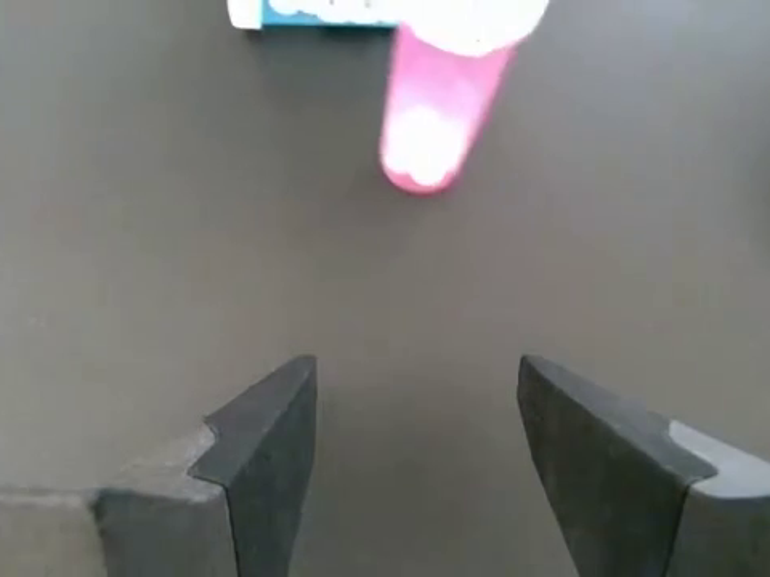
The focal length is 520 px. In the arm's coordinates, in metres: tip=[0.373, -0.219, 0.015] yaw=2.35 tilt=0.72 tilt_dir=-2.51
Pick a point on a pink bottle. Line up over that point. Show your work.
Pink bottle: at (457, 34)
Spot straight below the gripper: (400, 398)
Gap right in the picture ≈ 0.002 m
Gap up in the picture ≈ 0.054 m
Picture right, in the arm's axes = (cos(yaw), sin(yaw)) = (cos(2.35), sin(2.35)) = (-0.703, 0.711)
Picture up, in the arm's axes = (-sin(yaw), cos(yaw)) = (-0.711, -0.703)
Move = gap right × picture right + gap up × picture up = 0.002 × (-0.703, 0.711) + 0.054 × (-0.711, -0.703) = (-0.040, -0.037) m
New position = tip + move = (0.373, -0.219) + (-0.040, -0.037) = (0.333, -0.256) m
Distance to move = √((-0.040)² + (-0.037)²) = 0.054 m
Already lined up (within 0.02 m)? 0.054 ≥ 0.02, so no
